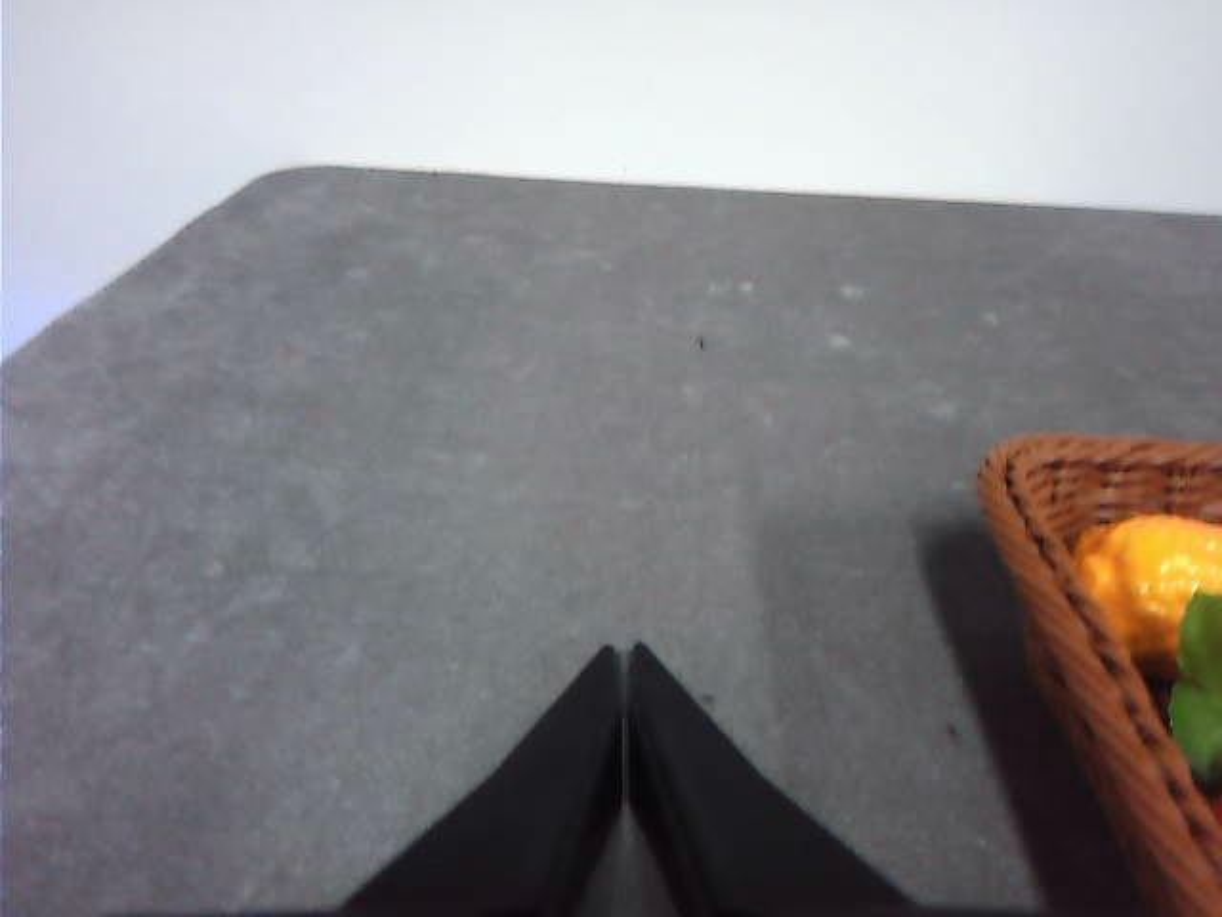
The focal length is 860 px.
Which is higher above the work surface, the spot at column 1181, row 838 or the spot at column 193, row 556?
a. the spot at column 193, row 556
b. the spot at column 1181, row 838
b

